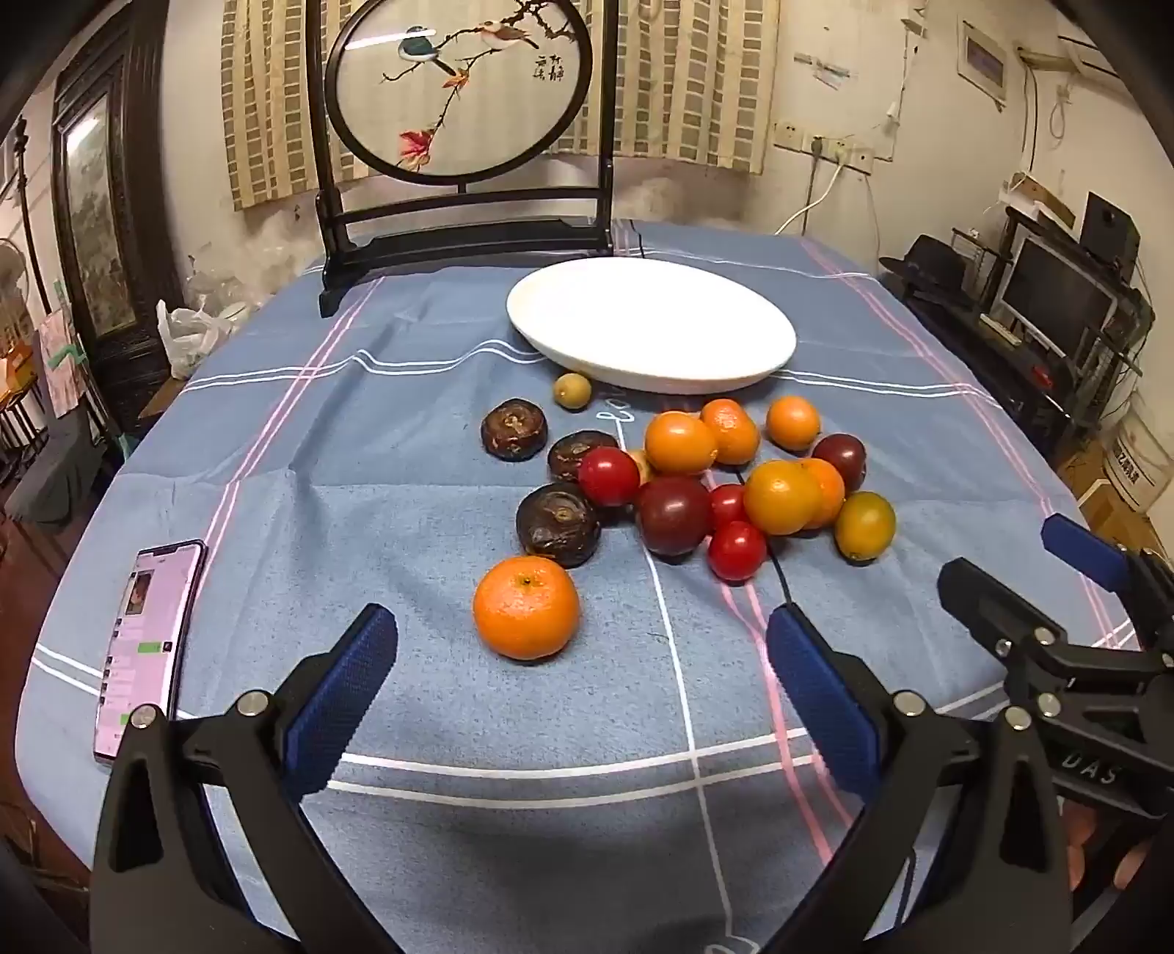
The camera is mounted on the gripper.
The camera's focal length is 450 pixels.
- Quick one: is the orange @ <527, 601> under 2 centimeters wide? Return a boolean.
= False
- Range to the white plate in cm? Just the number.
= 40.4
- Distance from camera: which is greater, the black stand @ <348, 260> or the orange @ <527, 601>?
= black stand
